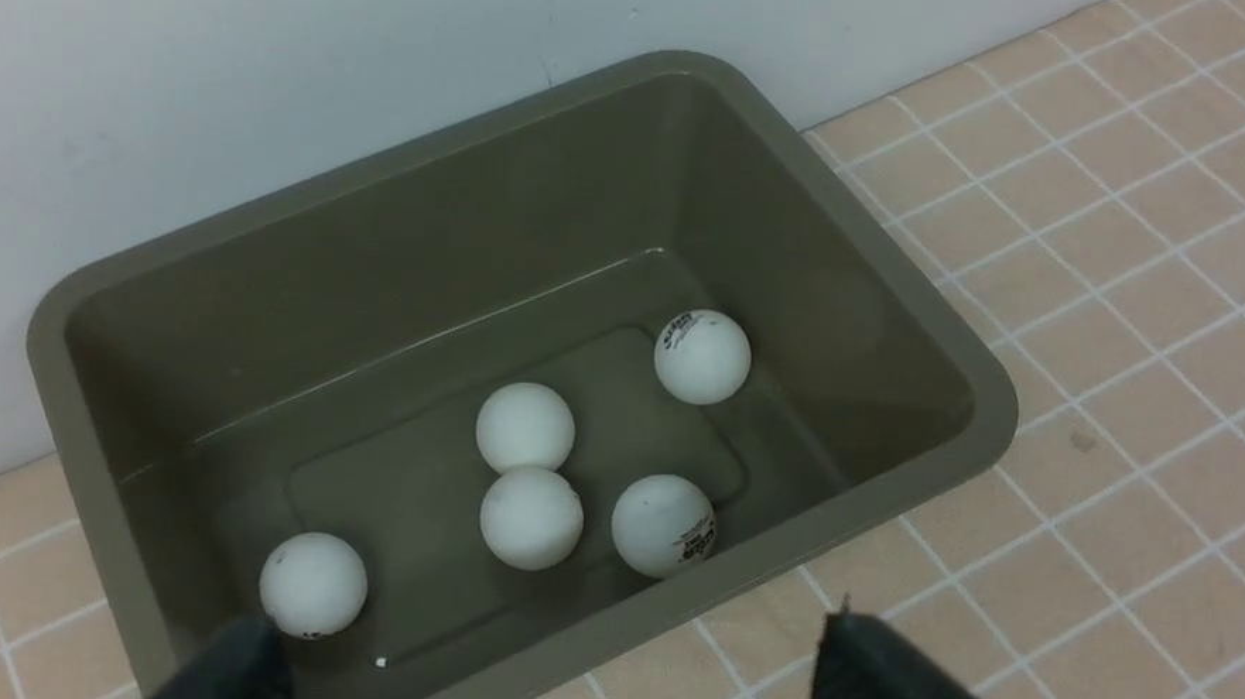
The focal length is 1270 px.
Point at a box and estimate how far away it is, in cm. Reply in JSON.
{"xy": [967, 428], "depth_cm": 43.8}
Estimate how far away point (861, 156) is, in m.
0.63
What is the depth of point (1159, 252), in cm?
59.4
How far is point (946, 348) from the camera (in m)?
0.46
